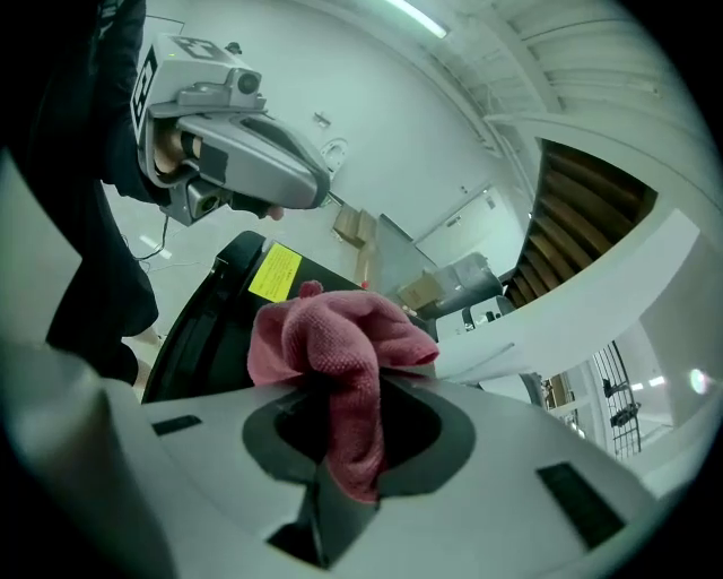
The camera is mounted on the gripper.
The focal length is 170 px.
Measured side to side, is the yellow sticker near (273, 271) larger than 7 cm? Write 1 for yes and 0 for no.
0
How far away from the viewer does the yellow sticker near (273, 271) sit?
Approximately 19.8 cm.
